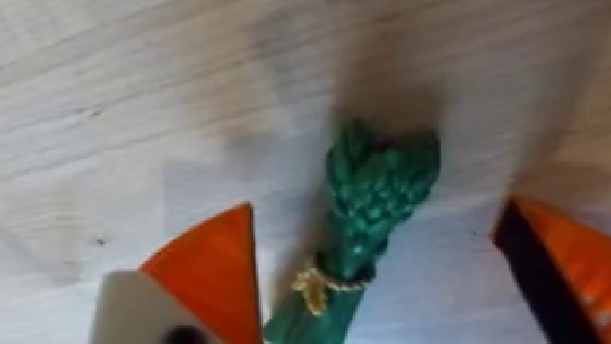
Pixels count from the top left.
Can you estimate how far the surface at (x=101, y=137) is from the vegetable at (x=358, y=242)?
About 10 centimetres.
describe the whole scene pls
The view looks down at a pale wood-grain surface with soft shadows across it. A dark green asparagus-like bundle with a gold tie sits near the middle, running off the bottom edge. Orange and black gripper tips show at the lower left and right.
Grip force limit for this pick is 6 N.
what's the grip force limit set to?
6 N
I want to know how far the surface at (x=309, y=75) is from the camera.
About 19 centimetres.
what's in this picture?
A green toy bunch of what looks like asparagus, tied with a gold cord, lies on a light wood surface near orange gripper fingertips.
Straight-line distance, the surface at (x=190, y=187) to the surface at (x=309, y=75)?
About 6 centimetres.
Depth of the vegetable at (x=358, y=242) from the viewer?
About 18 centimetres.
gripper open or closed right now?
Open
